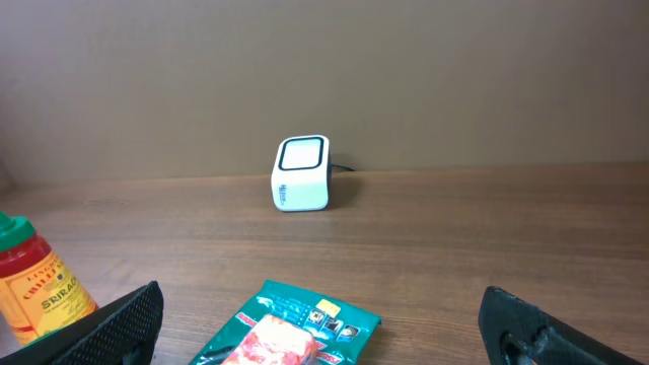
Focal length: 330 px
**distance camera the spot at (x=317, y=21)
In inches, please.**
21.2 in

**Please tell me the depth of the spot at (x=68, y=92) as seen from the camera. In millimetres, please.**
710 mm

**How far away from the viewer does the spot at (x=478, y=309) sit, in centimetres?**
30.9 cm

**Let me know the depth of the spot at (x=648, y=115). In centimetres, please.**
49.8 cm

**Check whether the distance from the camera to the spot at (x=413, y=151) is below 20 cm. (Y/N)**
N

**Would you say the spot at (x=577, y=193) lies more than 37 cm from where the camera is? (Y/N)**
Y

